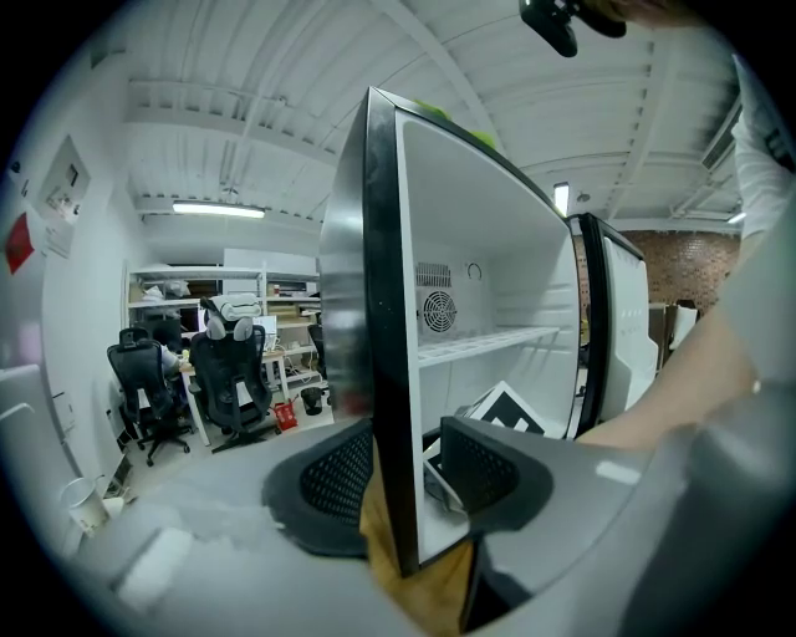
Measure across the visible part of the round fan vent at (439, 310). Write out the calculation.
Actual span ≈ 8.2 cm
Edge pixels: (439, 291), (439, 332)
Apparent span = 332 − 291 = 41 px
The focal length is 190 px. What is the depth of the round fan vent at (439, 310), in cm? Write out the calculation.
Distance = focal length × actual span / apparent span = 190 × 8.2 / 41 = 38.0 cm
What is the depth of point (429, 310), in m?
0.352
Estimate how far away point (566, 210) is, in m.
1.960
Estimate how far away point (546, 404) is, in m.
0.334
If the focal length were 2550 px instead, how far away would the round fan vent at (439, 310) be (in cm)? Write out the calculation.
Distance = focal length × actual span / apparent span = 2550 × 8.2 / 41 = 510.0 cm
